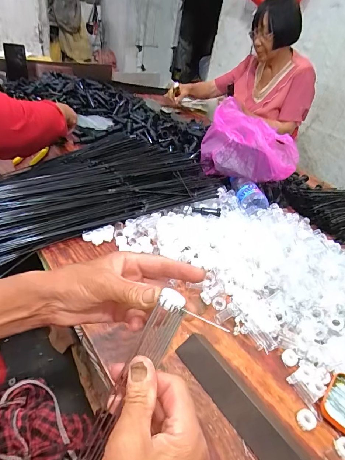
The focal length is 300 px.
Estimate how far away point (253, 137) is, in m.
0.751
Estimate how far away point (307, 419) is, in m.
0.374
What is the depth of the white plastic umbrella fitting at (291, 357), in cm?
44.7
